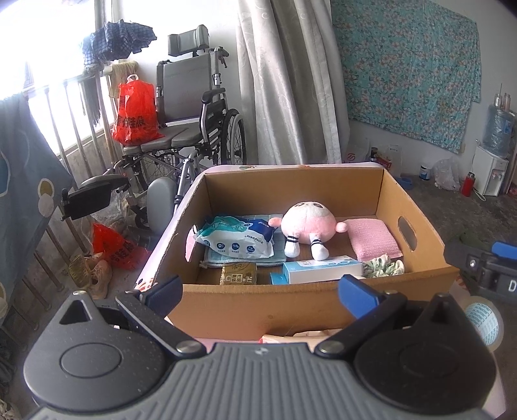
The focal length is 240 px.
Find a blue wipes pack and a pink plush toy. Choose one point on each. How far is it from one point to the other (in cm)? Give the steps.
Blue wipes pack: at (239, 239), depth ≈ 41.5 cm
Pink plush toy: at (308, 224), depth ≈ 40.8 cm
Gap in the image plane ≈ 12.3 cm
Depth gap = 41.5 - 40.8 = 0.7 cm
Total distance = sqrt(gap in the image plane^2 + depth gap^2) = sqrt(12.3^2 + 0.7^2) = 12.3 cm
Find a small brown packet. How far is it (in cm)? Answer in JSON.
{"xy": [239, 274], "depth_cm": 37.5}
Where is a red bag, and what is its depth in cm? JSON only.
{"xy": [135, 113], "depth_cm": 98.7}
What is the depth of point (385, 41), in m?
1.110
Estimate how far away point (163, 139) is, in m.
1.054
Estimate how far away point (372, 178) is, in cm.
46.7
